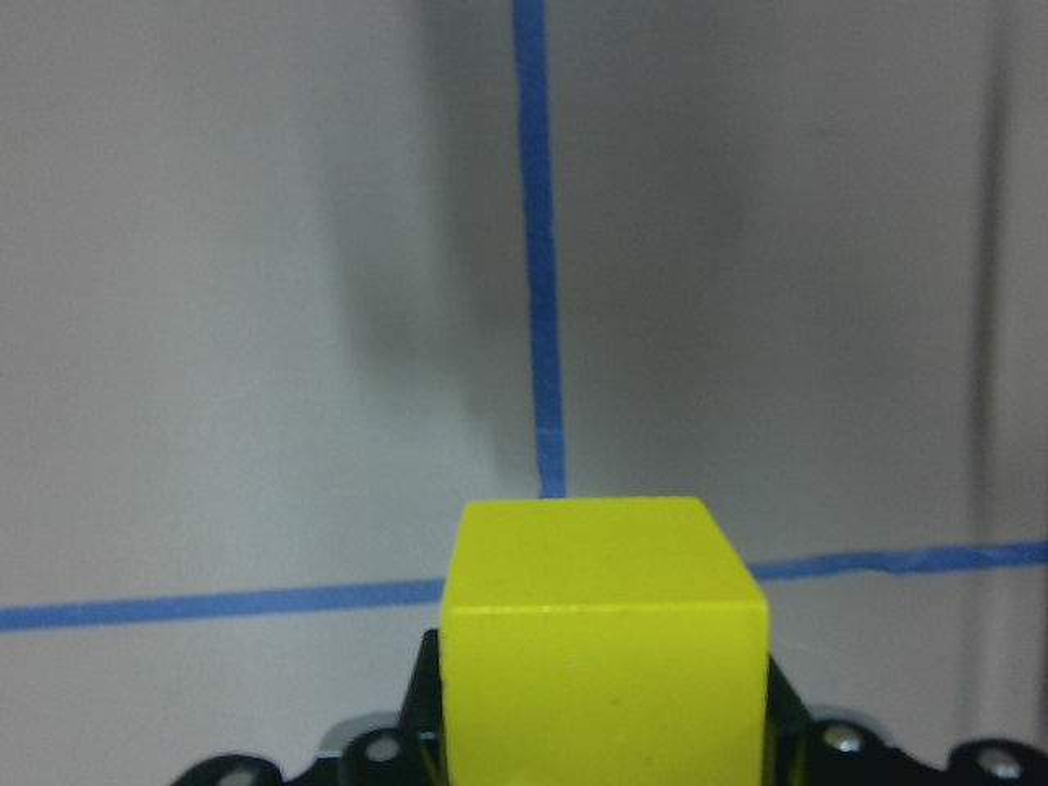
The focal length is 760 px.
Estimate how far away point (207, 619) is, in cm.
28.5
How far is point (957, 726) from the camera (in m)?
0.301
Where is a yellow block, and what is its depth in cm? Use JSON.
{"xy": [606, 621], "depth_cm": 11.8}
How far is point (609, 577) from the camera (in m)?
0.127
